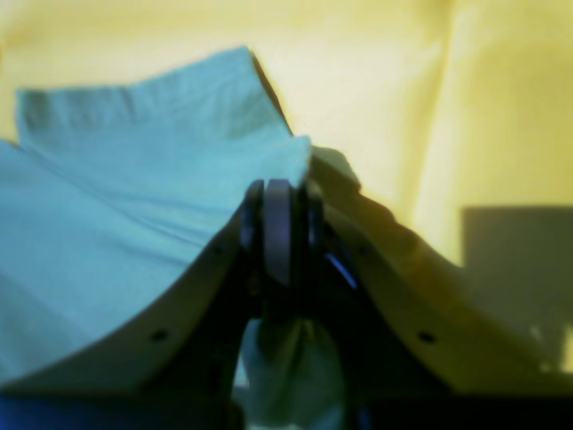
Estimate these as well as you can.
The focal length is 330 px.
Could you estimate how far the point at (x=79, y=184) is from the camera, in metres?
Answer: Roughly 0.169 metres.
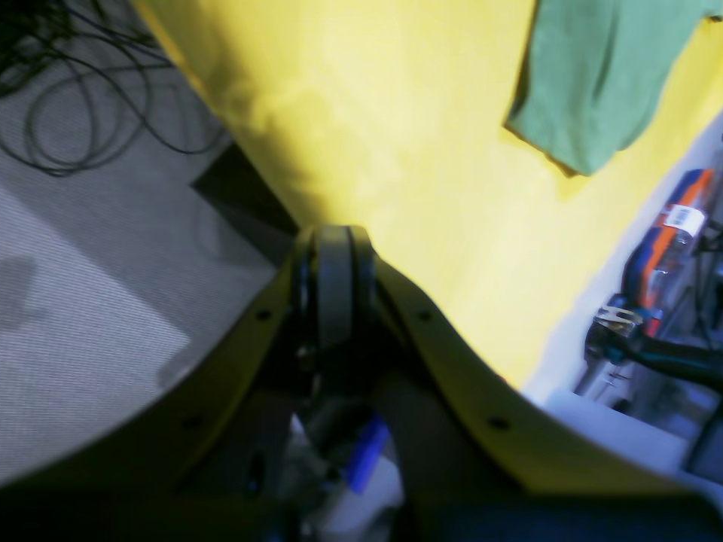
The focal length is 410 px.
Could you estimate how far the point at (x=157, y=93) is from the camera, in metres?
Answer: Roughly 0.757 metres.
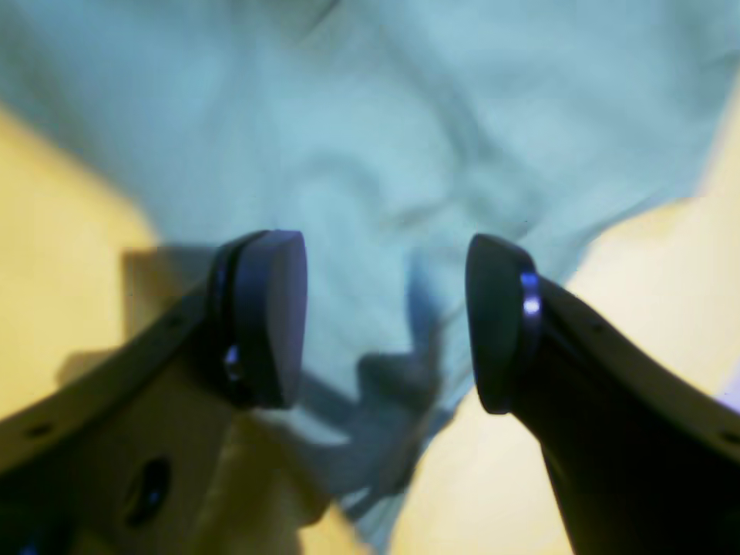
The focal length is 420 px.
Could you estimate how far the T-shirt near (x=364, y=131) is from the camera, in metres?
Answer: Roughly 0.145 metres.
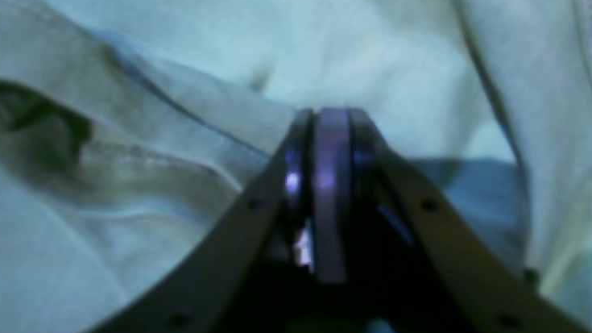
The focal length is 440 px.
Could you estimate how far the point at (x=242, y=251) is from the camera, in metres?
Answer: Roughly 0.072 metres.
